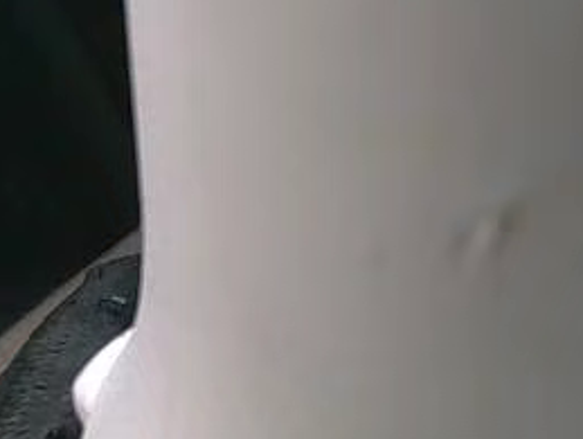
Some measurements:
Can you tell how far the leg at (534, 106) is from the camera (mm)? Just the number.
56

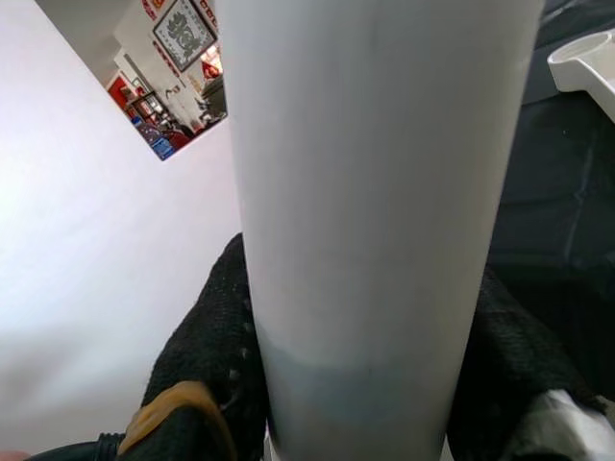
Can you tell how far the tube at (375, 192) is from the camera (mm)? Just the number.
51

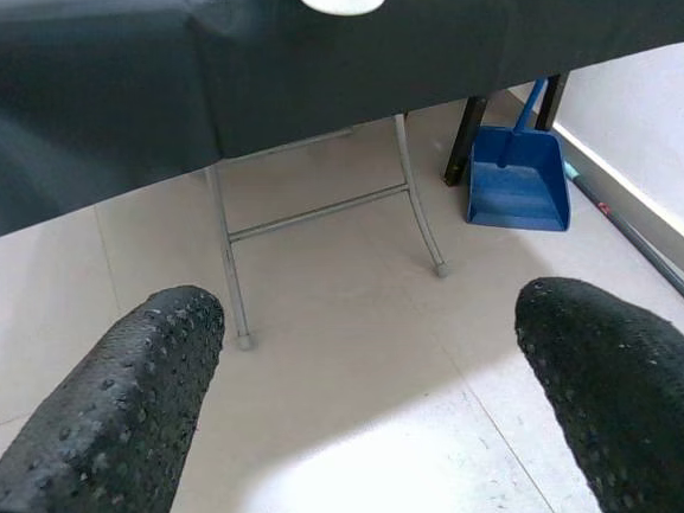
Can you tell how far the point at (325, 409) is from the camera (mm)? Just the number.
843

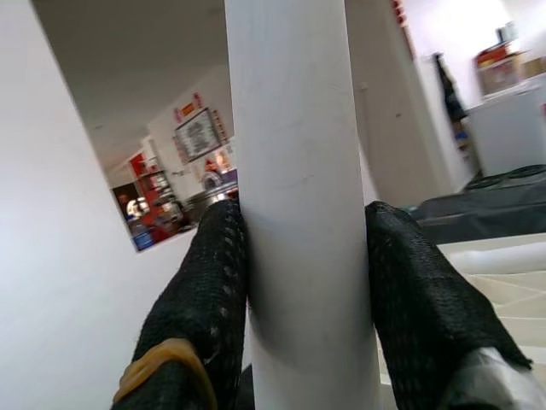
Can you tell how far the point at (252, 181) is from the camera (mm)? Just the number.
82

